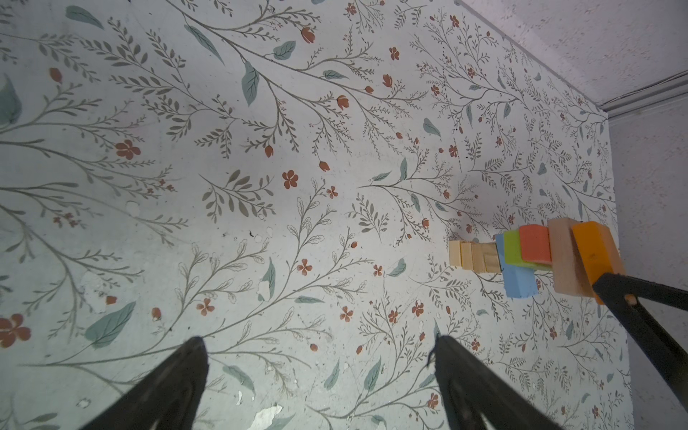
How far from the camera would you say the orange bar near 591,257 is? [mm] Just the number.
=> 190
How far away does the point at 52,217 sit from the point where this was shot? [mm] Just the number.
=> 164
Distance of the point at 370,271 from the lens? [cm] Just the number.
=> 25.8
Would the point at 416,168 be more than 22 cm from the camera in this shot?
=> yep
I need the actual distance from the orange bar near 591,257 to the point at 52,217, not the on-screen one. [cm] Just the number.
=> 39.5
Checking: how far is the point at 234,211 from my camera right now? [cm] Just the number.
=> 21.0
